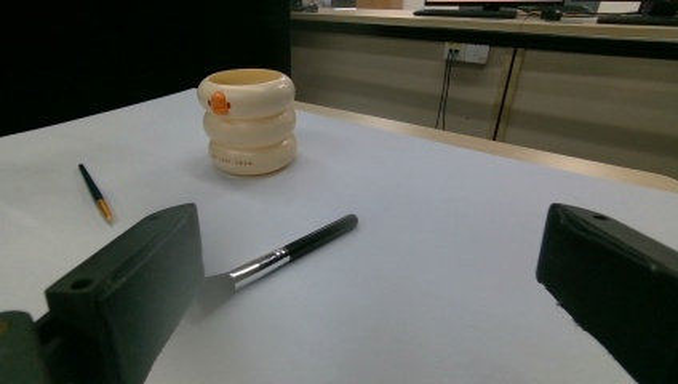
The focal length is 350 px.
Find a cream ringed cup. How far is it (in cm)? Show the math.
Location: (248, 125)
Edge pixels: (203, 122), (295, 122)
Size in pixels = 295 − 203 = 92 px
Physical size ≈ 9.6 cm
Distance = focal length × physical size / size in pixels = 350 × 9.6 / 92 = 36.5 cm
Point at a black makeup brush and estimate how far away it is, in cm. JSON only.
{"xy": [280, 258], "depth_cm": 25.8}
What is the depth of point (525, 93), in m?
1.356
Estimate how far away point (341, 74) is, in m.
1.709
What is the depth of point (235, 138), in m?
0.356
